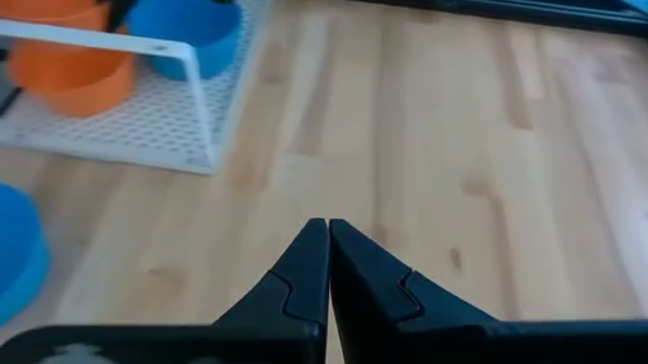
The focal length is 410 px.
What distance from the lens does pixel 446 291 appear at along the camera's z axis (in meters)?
0.07

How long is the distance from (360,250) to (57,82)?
41.7 centimetres

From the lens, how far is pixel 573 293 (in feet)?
1.15

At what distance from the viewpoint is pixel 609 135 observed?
1.508 feet

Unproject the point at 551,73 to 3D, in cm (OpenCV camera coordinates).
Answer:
(27.5, -13.2, 51.3)

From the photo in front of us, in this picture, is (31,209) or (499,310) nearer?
(31,209)

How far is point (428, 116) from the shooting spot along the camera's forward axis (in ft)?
1.48

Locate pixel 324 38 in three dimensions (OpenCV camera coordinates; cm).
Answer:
(0.0, -18.0, 51.4)

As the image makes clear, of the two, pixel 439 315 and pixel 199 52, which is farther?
pixel 199 52

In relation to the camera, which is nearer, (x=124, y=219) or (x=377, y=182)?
(x=124, y=219)

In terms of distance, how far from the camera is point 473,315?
6.4 centimetres

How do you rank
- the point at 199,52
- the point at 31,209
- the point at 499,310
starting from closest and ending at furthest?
1. the point at 31,209
2. the point at 499,310
3. the point at 199,52

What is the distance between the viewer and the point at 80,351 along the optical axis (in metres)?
0.03

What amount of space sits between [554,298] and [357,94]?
10.63 inches

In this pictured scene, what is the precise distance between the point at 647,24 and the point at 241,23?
0.53m

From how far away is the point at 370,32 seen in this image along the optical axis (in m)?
0.53

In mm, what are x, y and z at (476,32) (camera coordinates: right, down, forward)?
(200, -198, 549)

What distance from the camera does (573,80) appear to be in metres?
0.51

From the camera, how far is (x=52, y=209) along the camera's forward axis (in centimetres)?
34.5

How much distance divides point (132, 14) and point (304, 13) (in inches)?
8.75

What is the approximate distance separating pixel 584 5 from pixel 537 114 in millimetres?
242

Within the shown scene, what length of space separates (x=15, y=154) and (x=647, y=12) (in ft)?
2.56

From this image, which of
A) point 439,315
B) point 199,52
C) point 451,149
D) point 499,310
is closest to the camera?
point 439,315
